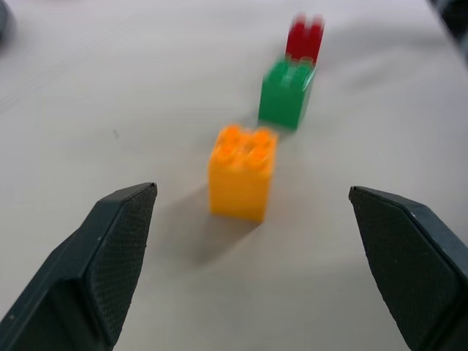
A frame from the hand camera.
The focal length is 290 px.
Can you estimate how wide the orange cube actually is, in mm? 33 mm
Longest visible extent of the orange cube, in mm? 50 mm
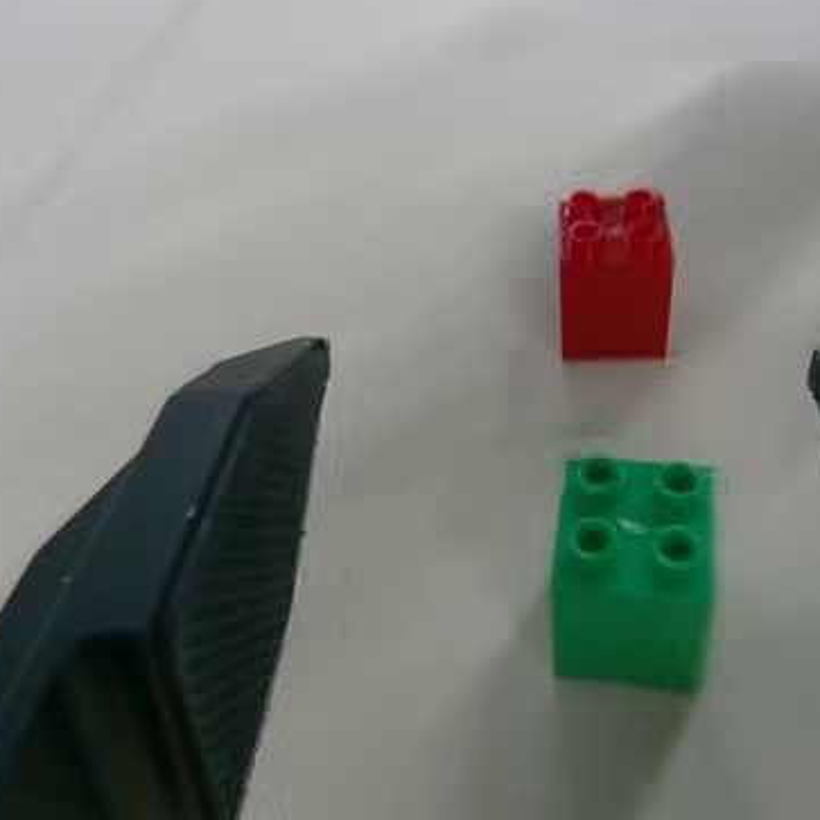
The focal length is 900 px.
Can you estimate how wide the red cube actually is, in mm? 30 mm
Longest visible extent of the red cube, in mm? 47 mm
